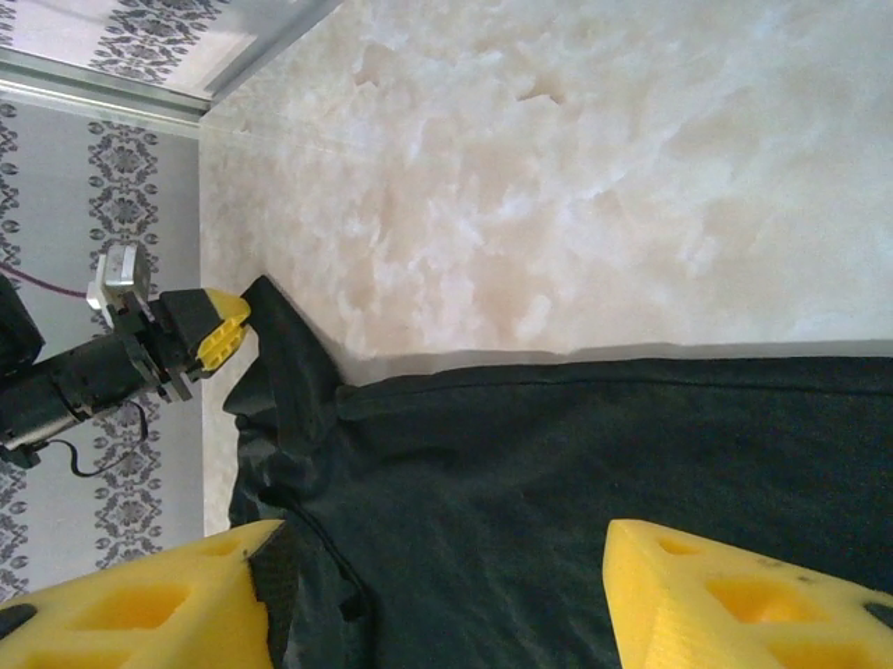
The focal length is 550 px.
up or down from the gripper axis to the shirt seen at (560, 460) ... down
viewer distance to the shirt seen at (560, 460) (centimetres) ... 24.6
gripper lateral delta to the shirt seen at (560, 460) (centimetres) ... right 5.1
